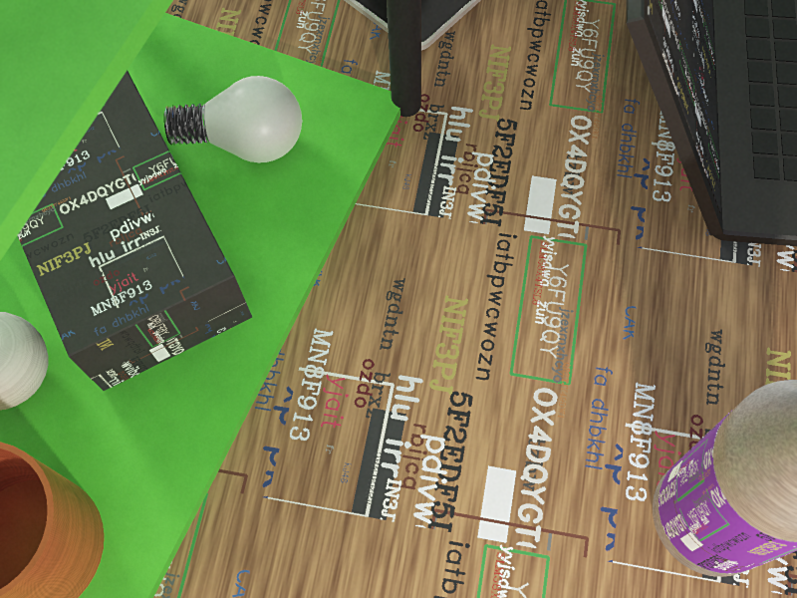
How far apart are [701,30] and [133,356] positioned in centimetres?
40.1

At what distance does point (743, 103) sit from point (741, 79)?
0.02 m

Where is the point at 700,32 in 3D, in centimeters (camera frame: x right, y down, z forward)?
(18.9, -16.6, 58.0)

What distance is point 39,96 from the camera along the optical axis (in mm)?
280

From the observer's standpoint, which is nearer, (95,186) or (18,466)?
(18,466)

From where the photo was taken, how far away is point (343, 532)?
52.9 cm

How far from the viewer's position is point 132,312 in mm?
509

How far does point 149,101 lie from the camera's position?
0.64 m

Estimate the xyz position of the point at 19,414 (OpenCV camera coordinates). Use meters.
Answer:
(-0.225, 0.068, 0.552)

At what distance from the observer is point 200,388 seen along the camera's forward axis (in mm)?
556

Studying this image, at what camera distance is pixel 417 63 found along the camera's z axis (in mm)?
593

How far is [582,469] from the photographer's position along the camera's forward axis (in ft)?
1.77

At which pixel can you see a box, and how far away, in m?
(128, 250), 0.524 m

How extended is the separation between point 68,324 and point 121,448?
0.272ft

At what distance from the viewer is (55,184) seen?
54.2cm

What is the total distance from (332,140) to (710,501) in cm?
33.6

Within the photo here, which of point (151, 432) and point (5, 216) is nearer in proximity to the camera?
point (5, 216)

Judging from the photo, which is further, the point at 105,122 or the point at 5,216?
the point at 105,122
